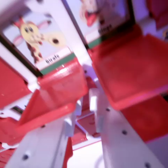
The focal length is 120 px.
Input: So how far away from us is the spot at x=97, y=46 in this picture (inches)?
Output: approx. 2.5 inches
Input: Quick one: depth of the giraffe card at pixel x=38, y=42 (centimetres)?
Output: approx. 5.8 centimetres
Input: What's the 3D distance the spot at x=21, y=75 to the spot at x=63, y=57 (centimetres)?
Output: approx. 2.5 centimetres
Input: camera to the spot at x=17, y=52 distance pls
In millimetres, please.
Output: approx. 59 millimetres
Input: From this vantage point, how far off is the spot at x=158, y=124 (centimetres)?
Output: approx. 6.5 centimetres
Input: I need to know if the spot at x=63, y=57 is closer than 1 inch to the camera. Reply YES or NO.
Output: NO
